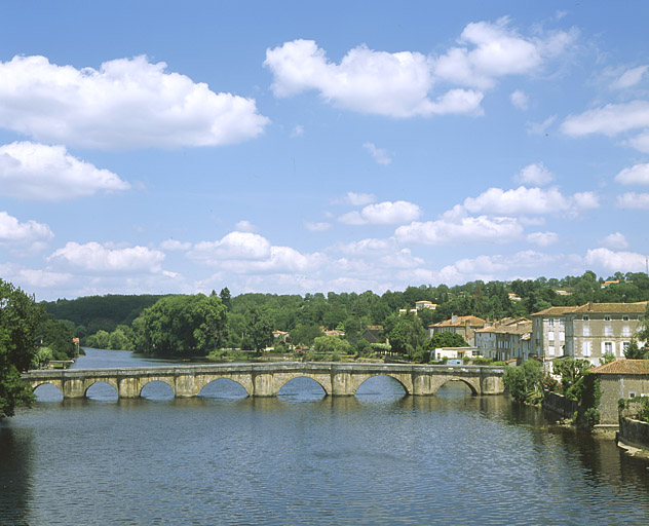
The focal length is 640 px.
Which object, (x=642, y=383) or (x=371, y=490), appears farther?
(x=642, y=383)

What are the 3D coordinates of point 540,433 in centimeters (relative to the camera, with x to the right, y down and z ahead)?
(2141, 1683, 6341)

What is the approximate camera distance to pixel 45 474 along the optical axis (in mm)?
47375

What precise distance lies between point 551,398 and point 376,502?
44374 millimetres

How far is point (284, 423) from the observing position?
69.6 meters

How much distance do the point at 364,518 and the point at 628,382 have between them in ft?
114

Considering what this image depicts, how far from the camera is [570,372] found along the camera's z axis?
238 feet

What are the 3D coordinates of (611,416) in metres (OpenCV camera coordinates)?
(27.55, 14.74, 61.47)

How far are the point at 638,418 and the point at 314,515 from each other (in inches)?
1242

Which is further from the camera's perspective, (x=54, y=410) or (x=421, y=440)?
(x=54, y=410)

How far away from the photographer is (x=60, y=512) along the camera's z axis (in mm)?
38812

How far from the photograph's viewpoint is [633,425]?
53406 mm

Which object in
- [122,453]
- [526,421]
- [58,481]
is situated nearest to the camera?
[58,481]

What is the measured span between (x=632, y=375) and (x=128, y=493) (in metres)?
45.5

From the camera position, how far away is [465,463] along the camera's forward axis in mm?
51156

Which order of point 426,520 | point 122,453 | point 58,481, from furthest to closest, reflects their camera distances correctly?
point 122,453, point 58,481, point 426,520

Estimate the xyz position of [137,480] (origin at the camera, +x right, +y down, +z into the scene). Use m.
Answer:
(-13.56, 15.71, 46.31)

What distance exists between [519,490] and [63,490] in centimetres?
3099

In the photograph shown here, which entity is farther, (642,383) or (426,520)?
(642,383)

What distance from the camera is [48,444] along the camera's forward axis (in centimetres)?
5775

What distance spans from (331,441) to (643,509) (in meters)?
28.6

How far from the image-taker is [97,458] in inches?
2080

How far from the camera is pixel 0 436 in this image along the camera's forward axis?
6097cm
